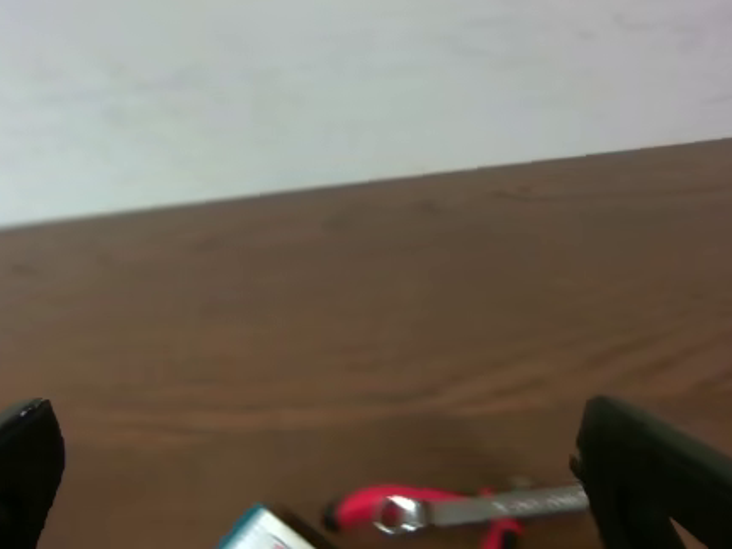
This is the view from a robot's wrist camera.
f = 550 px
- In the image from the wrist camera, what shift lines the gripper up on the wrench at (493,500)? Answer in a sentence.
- To aim the arm at the wrench at (493,500), jog it 8.5 centimetres to the right and 14.4 centimetres down.
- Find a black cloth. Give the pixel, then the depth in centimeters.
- I don't see the black cloth anywhere in the frame.
